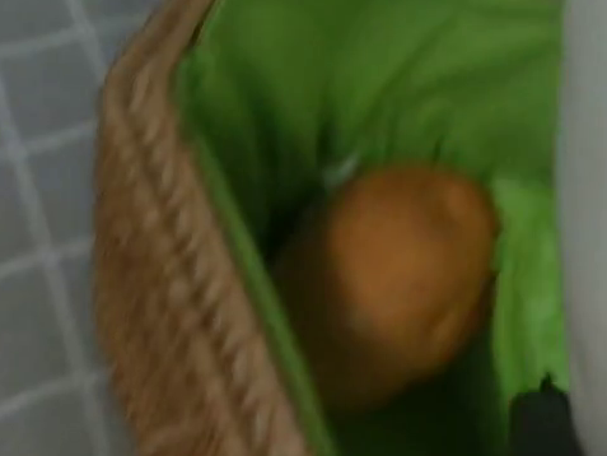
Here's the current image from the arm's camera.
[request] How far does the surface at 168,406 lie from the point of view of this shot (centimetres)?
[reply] 31.2 centimetres.
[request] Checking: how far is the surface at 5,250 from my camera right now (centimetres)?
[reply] 41.0 centimetres.
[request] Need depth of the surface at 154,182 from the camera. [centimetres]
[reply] 29.9 centimetres.
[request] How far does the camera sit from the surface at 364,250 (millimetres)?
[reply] 350 millimetres.
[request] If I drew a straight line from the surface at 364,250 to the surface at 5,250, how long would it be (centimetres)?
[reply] 13.4 centimetres.
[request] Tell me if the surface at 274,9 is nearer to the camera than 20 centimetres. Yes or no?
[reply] No.
